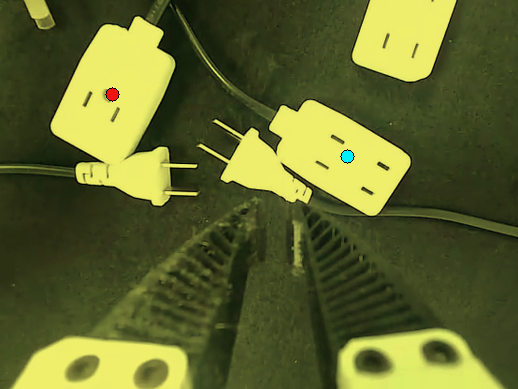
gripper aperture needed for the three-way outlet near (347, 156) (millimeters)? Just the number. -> 30
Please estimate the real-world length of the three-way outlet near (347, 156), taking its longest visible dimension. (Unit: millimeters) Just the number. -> 56
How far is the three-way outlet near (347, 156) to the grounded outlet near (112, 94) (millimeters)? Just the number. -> 95
